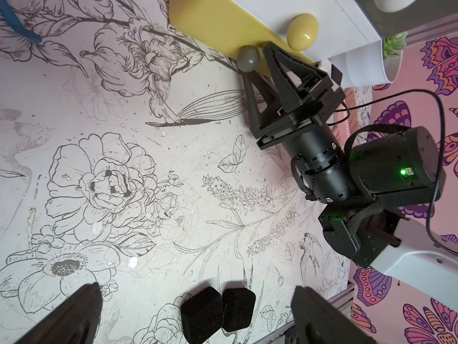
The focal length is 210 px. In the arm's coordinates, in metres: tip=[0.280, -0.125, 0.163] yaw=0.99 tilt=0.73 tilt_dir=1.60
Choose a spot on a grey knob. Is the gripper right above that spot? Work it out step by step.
Grey knob: at (248, 58)
Spot straight below the gripper: (111, 221)
Gap right in the image ≈ 0.151 m
Gap up in the image ≈ 0.176 m
Image right, in the arm's axes = (cos(yaw), sin(yaw)) = (cos(0.99), sin(0.99)) = (0.549, 0.836)
Image up, in the arm's axes = (-sin(yaw), cos(yaw)) = (-0.836, 0.549)
Move = gap right · image right + gap up · image up = 0.151 · (0.549, 0.836) + 0.176 · (-0.836, 0.549) = (-0.064, 0.223) m
Goal = tip + move = (0.280, -0.125) + (-0.064, 0.223) = (0.216, 0.098) m
Distance to move = √((-0.064)² + 0.223²) = 0.232 m
Lined up (within 0.02 m)? 0.232 ≥ 0.02, so no
